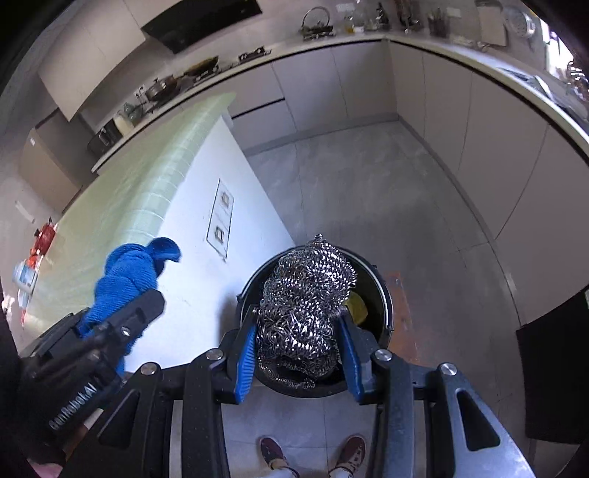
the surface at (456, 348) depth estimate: 68.3cm.
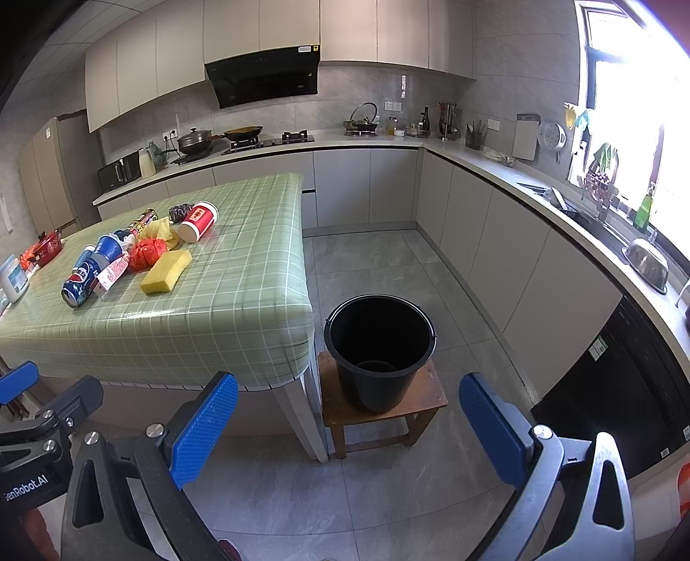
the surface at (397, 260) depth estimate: 173.6cm.
